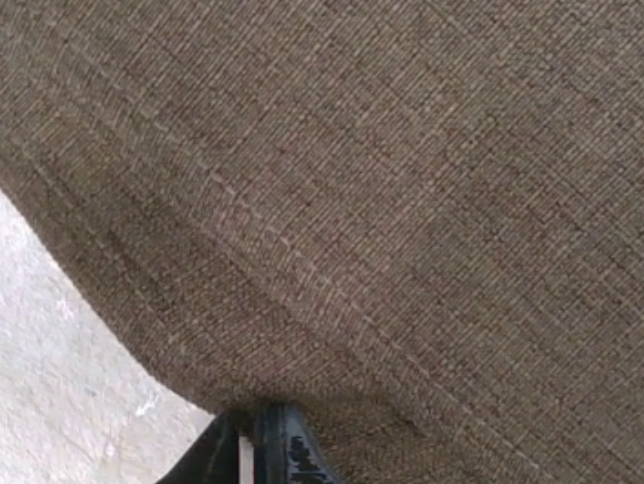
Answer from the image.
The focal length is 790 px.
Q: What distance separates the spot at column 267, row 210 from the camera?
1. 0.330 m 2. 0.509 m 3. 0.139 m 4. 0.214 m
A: 3
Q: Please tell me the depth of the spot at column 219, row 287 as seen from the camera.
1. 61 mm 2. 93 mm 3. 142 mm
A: 3
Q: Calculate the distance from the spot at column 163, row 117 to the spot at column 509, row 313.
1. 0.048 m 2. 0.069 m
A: 2
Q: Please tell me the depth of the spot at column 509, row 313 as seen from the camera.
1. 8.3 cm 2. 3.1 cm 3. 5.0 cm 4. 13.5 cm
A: 4
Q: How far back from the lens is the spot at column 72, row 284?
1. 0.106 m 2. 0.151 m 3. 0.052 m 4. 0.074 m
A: 2
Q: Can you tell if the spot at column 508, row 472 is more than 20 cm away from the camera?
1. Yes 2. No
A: 2
